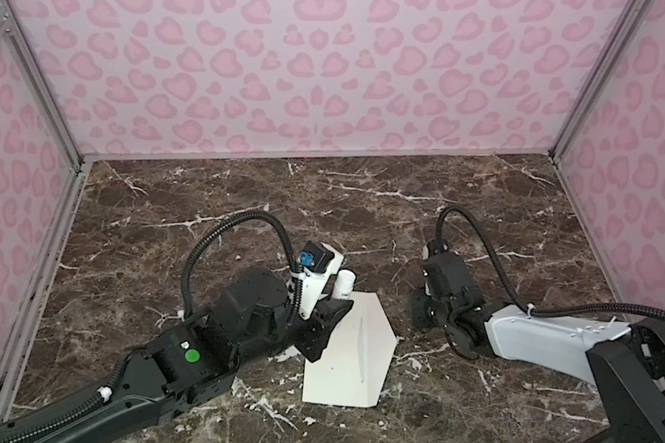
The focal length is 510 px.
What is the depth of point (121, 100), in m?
1.14
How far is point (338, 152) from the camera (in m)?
1.27
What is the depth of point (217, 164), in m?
1.22
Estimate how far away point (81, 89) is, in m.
1.12
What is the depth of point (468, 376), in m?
0.88
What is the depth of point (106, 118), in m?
1.19
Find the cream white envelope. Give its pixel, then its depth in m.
(352, 367), 0.895 m
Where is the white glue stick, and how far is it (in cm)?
(346, 282), 69.0 cm
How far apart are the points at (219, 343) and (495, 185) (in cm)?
84.9
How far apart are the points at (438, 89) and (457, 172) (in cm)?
20.3
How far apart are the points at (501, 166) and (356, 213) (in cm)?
38.3
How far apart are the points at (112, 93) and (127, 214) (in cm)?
27.3
